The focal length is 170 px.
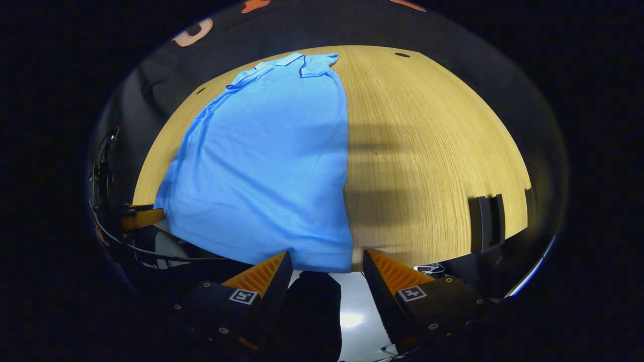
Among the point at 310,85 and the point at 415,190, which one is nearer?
the point at 415,190

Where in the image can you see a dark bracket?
[485,223]

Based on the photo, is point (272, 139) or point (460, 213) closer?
point (460, 213)

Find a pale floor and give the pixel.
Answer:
[352,311]

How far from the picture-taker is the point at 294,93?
0.801 ft

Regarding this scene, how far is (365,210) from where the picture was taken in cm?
15.0

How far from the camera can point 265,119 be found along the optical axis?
223 mm

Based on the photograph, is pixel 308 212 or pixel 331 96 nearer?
pixel 308 212

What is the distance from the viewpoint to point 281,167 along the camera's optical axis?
0.595ft

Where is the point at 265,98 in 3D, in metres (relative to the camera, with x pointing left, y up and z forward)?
(0.111, 0.187, 0.251)

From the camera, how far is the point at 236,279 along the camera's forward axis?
0.274ft

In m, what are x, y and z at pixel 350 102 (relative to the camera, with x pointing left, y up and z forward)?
(-0.041, 0.143, 0.215)

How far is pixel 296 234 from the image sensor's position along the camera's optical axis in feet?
0.493

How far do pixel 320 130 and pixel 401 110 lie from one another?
0.128 meters

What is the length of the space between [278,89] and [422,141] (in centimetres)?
27.8

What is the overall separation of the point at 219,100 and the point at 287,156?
30.3 centimetres

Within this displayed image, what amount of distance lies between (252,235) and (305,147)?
5.12 inches

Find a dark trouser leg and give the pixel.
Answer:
[312, 311]

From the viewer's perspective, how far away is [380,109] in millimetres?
201

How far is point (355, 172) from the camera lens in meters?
0.167

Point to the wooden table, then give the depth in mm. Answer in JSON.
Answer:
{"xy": [432, 150], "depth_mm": 163}

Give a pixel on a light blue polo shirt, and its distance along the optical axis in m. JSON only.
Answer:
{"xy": [267, 161], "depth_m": 0.188}
